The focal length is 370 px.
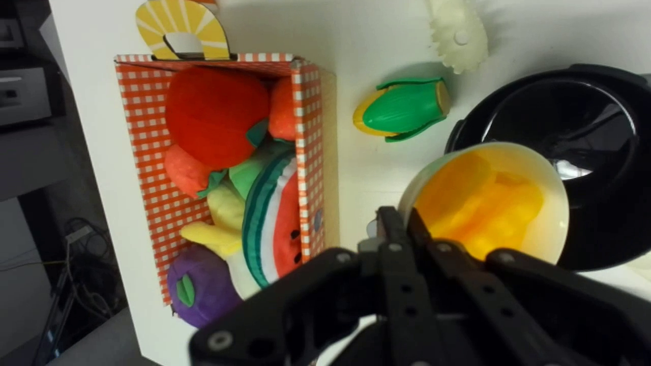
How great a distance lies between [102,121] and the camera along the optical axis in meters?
0.515

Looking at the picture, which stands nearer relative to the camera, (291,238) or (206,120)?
(206,120)

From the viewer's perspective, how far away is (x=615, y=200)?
0.815 feet

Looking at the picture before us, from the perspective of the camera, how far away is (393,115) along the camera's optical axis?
0.931 ft

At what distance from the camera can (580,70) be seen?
0.640 feet

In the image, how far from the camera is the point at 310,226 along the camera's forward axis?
0.293 m

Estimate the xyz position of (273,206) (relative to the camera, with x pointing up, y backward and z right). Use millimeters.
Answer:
(-19, -299, -43)

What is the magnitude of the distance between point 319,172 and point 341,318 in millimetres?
192

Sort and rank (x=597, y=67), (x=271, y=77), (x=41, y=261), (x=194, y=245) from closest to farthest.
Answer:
1. (x=597, y=67)
2. (x=271, y=77)
3. (x=194, y=245)
4. (x=41, y=261)

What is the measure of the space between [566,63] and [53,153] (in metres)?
2.110

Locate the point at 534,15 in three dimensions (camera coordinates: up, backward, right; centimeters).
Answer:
(11.4, -25.4, 14.1)

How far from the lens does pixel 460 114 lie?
300 millimetres

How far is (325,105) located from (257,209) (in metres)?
0.102

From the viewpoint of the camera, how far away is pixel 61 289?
8.562 ft

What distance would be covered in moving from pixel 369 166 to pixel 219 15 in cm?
20.9

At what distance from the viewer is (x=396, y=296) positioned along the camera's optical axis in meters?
0.095

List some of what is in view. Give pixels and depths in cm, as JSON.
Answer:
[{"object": "black pot", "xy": [604, 229], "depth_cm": 23.8}, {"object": "corn", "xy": [404, 109], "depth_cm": 27.9}, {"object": "white bowl", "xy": [554, 229], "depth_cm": 18.6}]

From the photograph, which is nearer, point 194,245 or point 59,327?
point 194,245
